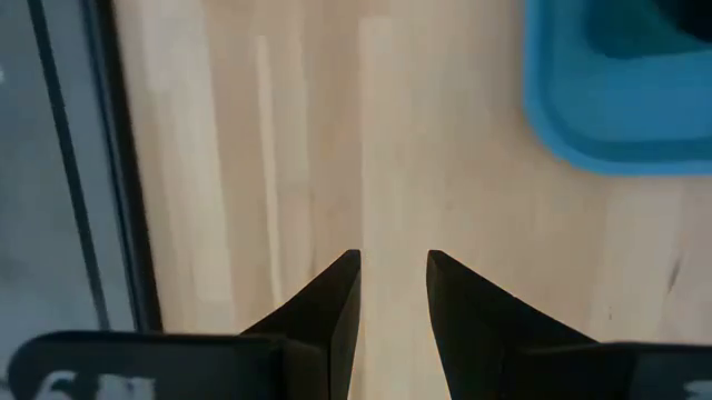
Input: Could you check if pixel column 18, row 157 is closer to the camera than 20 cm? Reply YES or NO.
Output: NO.
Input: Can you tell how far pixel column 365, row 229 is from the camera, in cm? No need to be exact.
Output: 32 cm.
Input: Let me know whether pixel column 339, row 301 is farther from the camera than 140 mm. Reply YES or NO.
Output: NO.
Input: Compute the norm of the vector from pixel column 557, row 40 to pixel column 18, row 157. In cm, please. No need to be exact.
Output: 54 cm.
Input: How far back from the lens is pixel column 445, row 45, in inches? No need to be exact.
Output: 11 in.
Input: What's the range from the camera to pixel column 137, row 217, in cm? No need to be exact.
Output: 37 cm.
